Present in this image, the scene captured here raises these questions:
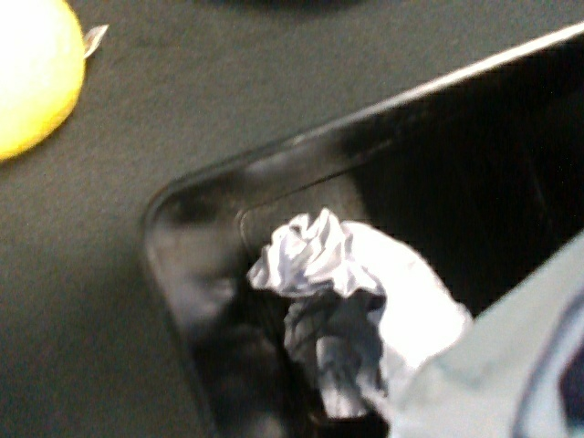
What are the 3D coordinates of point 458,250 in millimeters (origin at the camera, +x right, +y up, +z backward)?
(65, -12, -220)

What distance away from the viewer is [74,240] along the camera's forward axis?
0.22 meters

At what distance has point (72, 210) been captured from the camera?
0.22 metres

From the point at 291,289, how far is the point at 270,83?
9.4 cm

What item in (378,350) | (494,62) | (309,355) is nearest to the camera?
(494,62)

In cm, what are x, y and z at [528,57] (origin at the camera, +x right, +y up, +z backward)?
(4.1, 2.8, -9.7)

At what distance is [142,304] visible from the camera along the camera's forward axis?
0.734 feet

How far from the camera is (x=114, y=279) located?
0.22 meters

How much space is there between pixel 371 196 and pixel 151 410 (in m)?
0.12

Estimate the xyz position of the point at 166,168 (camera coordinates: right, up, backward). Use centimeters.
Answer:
(-5.1, 2.1, -22.3)

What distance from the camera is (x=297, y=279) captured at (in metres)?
0.16

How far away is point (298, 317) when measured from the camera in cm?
21.3

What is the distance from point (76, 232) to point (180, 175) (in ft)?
0.15

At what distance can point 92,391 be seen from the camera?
22.5 centimetres

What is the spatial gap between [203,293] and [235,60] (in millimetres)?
126

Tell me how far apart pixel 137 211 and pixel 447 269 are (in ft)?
0.41

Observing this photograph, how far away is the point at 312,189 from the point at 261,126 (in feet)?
0.11

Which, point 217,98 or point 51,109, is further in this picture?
point 217,98

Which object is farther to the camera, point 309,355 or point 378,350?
point 309,355

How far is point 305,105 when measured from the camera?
8.72 inches

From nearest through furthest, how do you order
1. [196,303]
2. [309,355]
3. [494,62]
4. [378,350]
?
[494,62] < [196,303] < [378,350] < [309,355]

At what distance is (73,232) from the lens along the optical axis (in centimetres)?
22.4

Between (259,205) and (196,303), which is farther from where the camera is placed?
(259,205)
